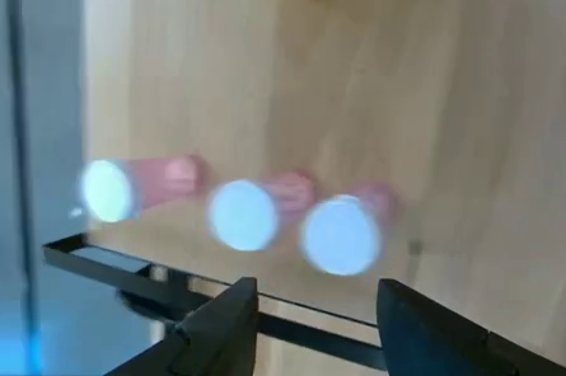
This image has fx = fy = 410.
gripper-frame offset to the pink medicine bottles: Left 0.026 meters, up 0.009 meters, forward 0.045 meters
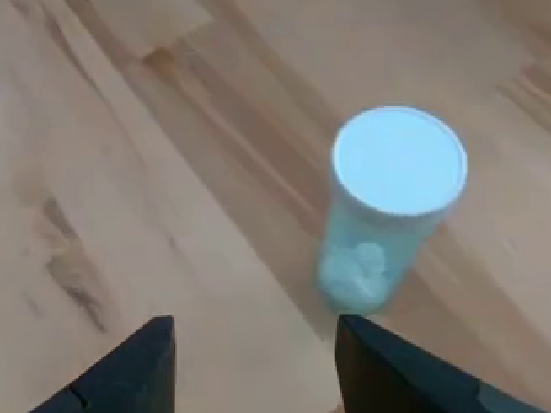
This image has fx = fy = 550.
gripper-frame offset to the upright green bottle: Right 0.023 meters, up 0.025 meters, forward 0.006 meters
